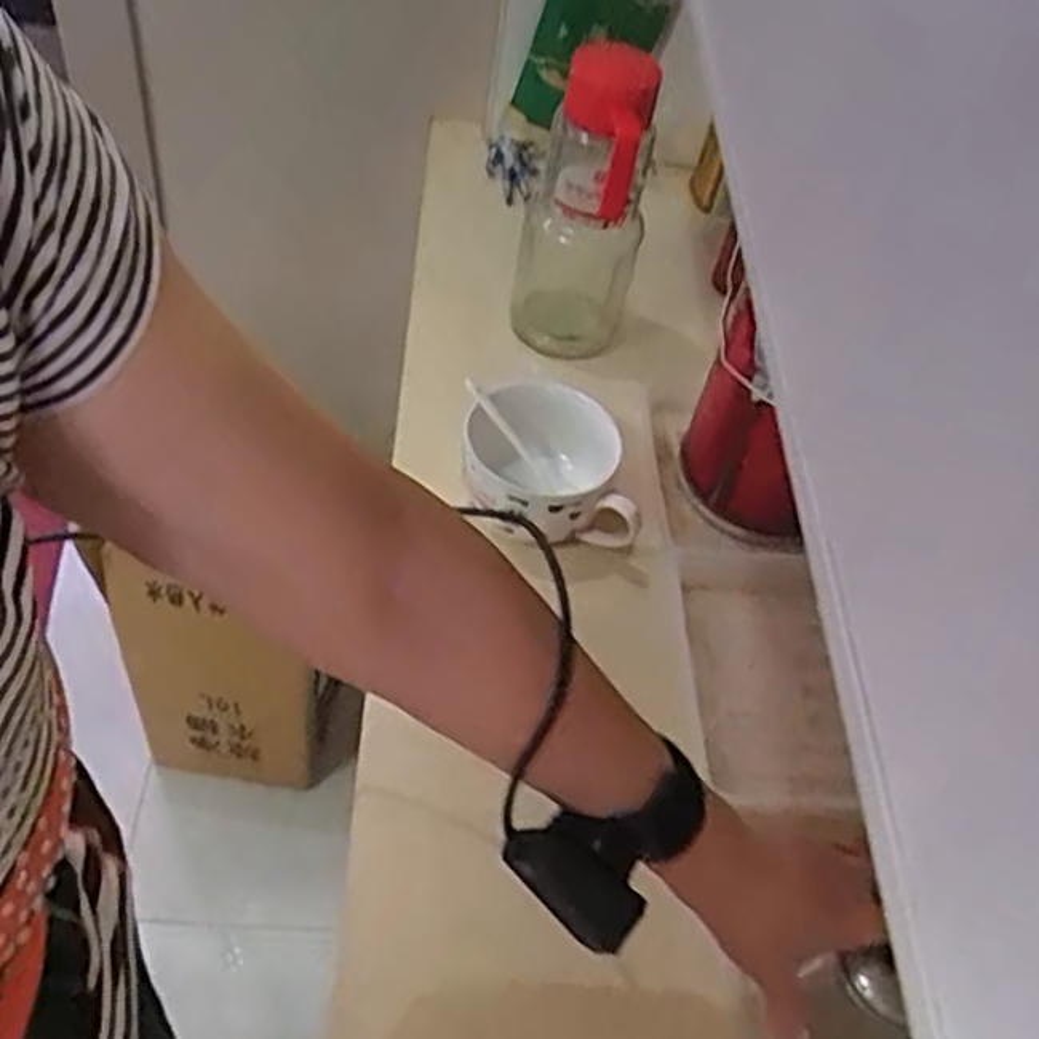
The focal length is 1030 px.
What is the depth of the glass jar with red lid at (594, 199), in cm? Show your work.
Edges: (632, 45), (547, 355)
Physical size ≈ 27.6 cm
Size in pixels = sqrt((632 - 547)^2 + (355 - 45)^2) = 321 px
Distance = focal length * physical size / size in pixels = 1030 * 27.6 / 321 = 88.6 cm
